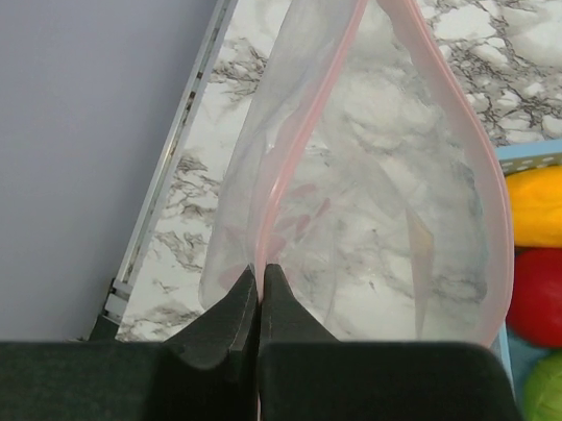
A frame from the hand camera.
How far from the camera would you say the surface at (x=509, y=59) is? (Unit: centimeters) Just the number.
40.6

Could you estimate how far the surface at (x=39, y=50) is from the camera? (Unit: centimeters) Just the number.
35.8

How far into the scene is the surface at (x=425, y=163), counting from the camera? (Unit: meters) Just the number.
0.273

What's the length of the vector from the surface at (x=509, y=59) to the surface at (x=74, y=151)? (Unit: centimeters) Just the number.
45.0

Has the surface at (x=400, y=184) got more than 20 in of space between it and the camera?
nope

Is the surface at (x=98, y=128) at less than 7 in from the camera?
nope

